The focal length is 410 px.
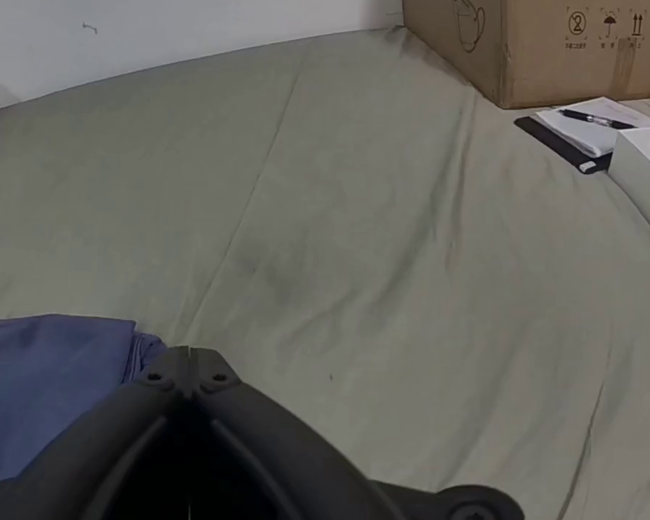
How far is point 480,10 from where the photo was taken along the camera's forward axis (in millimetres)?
620

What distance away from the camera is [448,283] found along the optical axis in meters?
0.397

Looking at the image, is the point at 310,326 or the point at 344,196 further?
the point at 344,196

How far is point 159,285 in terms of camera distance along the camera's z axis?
0.408 metres

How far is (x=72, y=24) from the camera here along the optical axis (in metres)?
0.911

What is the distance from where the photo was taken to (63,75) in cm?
101.2

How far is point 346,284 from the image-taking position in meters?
0.403

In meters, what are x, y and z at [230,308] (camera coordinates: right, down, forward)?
(-0.087, 0.047, 0.385)

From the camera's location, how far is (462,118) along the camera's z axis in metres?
0.626

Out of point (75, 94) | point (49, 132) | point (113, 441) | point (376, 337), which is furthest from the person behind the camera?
point (75, 94)

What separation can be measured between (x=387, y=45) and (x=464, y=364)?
33.35 inches

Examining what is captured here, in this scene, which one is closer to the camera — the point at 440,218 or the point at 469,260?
the point at 469,260

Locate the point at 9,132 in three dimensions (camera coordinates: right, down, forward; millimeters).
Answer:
(-792, -309, 797)

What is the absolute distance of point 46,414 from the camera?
27.9cm

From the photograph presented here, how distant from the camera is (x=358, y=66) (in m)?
0.832

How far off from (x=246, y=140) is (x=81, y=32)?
80.6 cm

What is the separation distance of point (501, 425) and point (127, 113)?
0.852 m

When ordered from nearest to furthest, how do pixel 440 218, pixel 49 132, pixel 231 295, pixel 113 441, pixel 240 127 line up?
pixel 113 441
pixel 231 295
pixel 440 218
pixel 240 127
pixel 49 132

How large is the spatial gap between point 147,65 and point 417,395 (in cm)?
116.4

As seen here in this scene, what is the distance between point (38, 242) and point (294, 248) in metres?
0.349

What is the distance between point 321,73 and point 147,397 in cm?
85.0

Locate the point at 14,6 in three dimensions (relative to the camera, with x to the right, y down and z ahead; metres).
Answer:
(-0.897, -0.759, 0.819)

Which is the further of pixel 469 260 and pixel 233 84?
pixel 233 84
